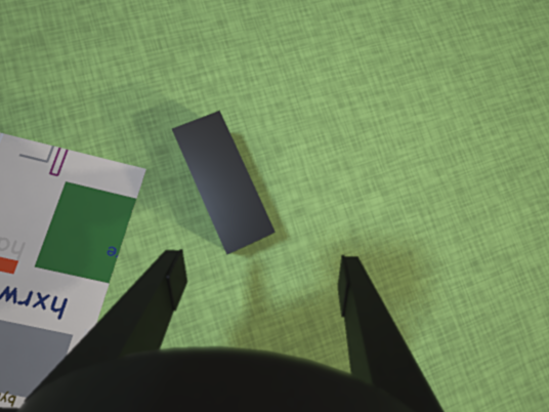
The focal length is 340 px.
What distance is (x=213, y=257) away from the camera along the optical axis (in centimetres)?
21.6

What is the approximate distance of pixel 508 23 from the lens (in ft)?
0.824

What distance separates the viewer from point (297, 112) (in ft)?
0.759

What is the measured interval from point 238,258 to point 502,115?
21.9cm

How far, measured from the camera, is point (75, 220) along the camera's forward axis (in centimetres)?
21.4

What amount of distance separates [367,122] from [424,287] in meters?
0.119

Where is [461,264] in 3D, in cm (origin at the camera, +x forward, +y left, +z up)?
(22.6, -12.8, -4.0)

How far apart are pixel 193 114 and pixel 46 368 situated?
6.73 inches

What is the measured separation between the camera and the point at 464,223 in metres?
0.229

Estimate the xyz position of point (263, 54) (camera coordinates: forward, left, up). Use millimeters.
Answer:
(235, 7, 106)

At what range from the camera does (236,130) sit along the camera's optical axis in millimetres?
227

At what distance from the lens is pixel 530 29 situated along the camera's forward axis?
0.252 m

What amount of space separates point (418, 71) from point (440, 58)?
0.85 inches

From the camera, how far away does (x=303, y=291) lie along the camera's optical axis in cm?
21.7
